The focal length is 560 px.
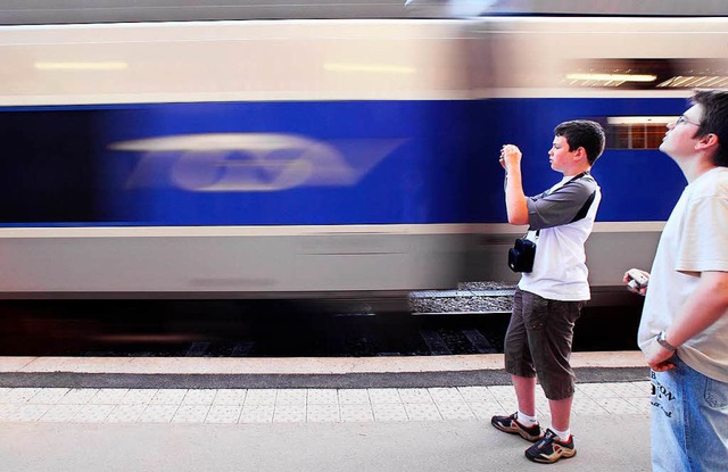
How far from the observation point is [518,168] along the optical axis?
2.74 m

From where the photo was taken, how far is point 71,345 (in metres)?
5.39

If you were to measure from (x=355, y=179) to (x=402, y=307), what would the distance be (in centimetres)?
129

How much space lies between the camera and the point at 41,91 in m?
4.80

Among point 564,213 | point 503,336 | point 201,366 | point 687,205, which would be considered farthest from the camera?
point 503,336

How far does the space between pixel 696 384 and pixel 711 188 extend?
61 cm

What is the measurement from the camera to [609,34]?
4.89 metres

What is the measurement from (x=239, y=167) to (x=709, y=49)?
4245mm

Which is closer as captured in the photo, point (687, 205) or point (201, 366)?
point (687, 205)

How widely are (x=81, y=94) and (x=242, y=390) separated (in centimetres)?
293

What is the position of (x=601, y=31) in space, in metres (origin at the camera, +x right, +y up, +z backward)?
(2.07, 1.78, -4.88)

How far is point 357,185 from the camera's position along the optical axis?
4773 mm

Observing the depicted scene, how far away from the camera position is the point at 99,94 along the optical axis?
477 cm

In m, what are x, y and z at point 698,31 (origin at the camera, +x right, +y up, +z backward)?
(2.95, 1.81, -4.95)

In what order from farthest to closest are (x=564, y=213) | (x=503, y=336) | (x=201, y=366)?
(x=503, y=336) > (x=201, y=366) > (x=564, y=213)

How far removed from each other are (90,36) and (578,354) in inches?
193

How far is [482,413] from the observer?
11.3 feet

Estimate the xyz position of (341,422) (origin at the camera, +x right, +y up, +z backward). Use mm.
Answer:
(-130, -1094, -3287)

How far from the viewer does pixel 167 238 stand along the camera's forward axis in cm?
479

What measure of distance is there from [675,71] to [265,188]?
3.73 metres

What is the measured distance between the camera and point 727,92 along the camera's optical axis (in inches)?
69.9

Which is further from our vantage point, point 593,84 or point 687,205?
point 593,84

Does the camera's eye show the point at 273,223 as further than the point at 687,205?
Yes
